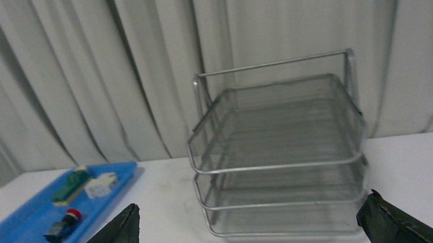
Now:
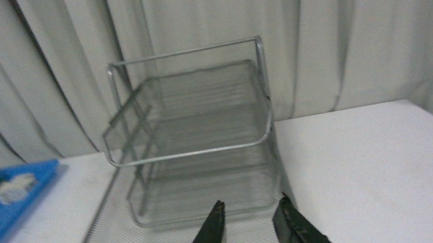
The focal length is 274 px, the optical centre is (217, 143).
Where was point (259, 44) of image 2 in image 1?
[350, 57]
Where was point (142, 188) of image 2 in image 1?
[215, 197]
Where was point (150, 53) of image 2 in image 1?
[230, 64]
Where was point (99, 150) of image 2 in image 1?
[172, 156]
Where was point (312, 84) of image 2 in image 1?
[403, 101]
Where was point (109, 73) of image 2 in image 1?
[195, 84]
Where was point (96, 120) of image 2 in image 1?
[173, 127]
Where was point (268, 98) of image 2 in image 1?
[361, 114]
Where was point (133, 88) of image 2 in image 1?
[212, 99]
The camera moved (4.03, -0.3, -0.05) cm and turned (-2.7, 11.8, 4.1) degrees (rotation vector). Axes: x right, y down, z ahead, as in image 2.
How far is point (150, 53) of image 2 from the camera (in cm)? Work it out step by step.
Same point in image 1: (230, 64)
Lens distortion: small
With the camera's turn undone = (230, 64) rotated by (2.7, -11.8, -4.1) degrees = (167, 50)
Disparity in x = 167 − 150 = 17 px
Pixels from centre = 167 − 217 = -50 px
Depth = (focal length × move right − pixels from centre × move ahead) / disparity = (274 × 4.03 − (-50) × (-0.05)) / 17 = (1104.22 − 2.5) / 17 = 1101.72 / 17 = 64.8 cm
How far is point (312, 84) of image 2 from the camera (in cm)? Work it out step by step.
Same point in image 1: (403, 101)
Lens distortion: small
With the camera's turn undone = (403, 101) rotated by (2.7, -11.8, -4.1) degrees = (328, 83)
Disparity in x = 328 − 312 = 16 px
Pixels from centre = 328 − 217 = 111 px
Depth = (focal length × move right − pixels from centre × move ahead) / disparity = (274 × 4.03 − 111 × (-0.05)) / 16 = (1104.22 − (-5.55)) / 16 = 1109.77 / 16 = 69.4 cm
